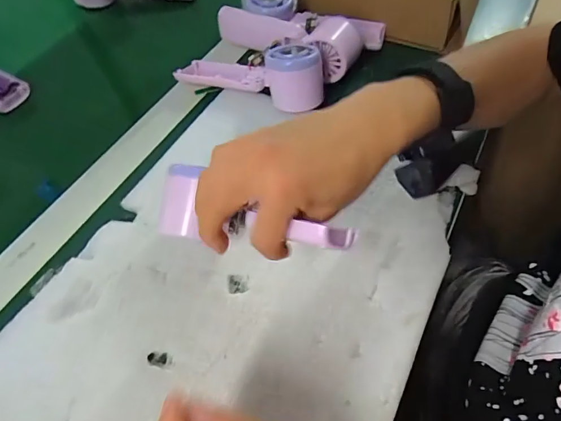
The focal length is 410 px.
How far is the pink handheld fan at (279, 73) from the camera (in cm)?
43.9
